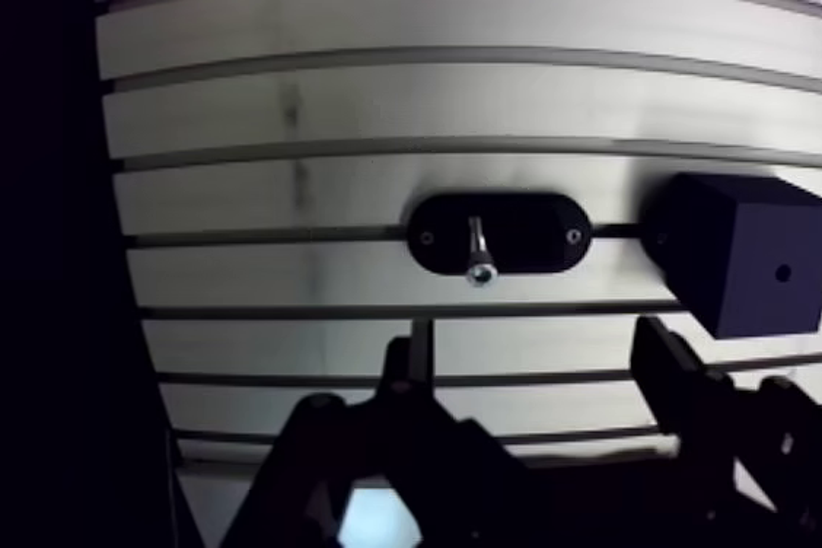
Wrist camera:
- Pick the farther one: the block or the holder.
- The holder
- How wide does the hand have to open to take the holder? Answer in centimeters.
- 4.5 centimetres
- What size is the holder along its longest edge? Answer in centimeters.
- 10.5 centimetres
